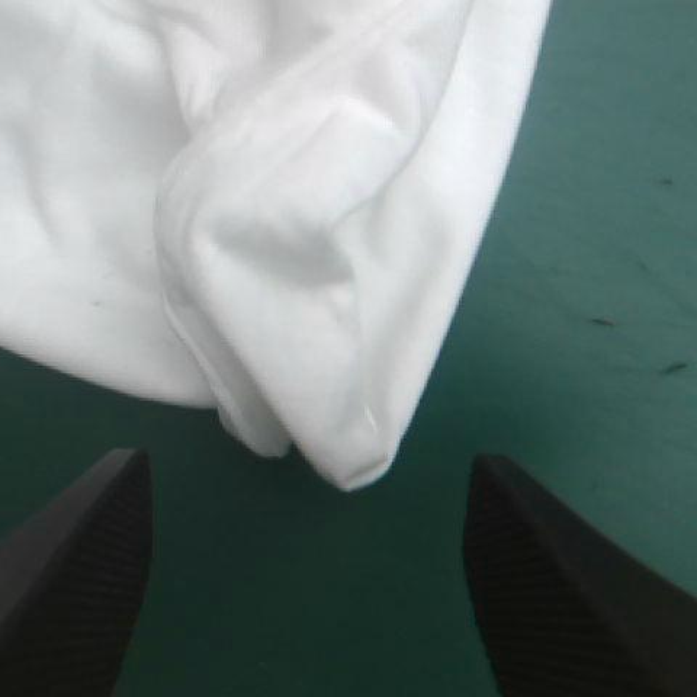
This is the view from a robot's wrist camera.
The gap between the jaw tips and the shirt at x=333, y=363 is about 3.5 cm.
